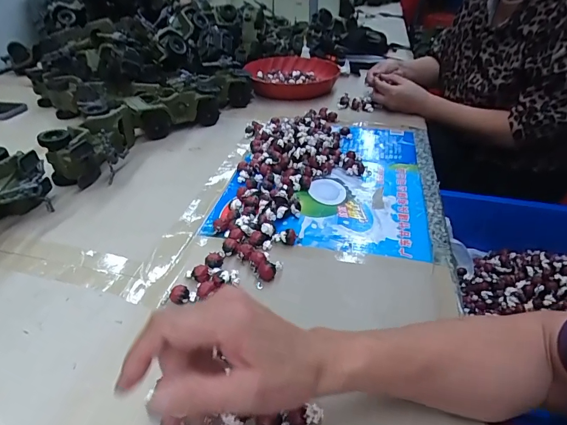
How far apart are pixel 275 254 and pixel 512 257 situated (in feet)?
1.858

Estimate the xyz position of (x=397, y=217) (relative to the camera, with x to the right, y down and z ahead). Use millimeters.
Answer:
(158, 7, 538)

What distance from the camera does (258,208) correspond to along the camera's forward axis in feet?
1.780

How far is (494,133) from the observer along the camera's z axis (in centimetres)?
81.2

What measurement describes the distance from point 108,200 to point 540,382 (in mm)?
569

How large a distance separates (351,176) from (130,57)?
519 mm

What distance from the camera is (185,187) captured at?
60.8 centimetres

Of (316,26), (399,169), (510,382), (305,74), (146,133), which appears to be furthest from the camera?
(316,26)

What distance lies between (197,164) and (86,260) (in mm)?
259

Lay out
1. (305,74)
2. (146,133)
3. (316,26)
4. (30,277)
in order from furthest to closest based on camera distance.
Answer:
(316,26) > (305,74) > (146,133) > (30,277)

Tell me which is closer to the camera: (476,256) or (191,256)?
(191,256)

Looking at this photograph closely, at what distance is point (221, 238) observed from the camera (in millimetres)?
498

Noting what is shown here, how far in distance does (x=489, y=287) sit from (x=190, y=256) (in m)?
0.550

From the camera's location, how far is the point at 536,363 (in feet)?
1.003

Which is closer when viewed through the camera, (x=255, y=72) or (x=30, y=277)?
(x=30, y=277)

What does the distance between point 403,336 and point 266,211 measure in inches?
10.44

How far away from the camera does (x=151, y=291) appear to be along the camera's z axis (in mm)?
433

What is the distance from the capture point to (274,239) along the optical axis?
0.487m

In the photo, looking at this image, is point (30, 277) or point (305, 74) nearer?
point (30, 277)

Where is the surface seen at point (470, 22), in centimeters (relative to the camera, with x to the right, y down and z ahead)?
(46.1, -47.1, 96.3)

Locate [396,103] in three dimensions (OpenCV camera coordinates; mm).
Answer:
(247, -239, 851)

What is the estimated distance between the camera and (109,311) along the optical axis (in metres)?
0.409

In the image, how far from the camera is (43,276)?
0.452 meters
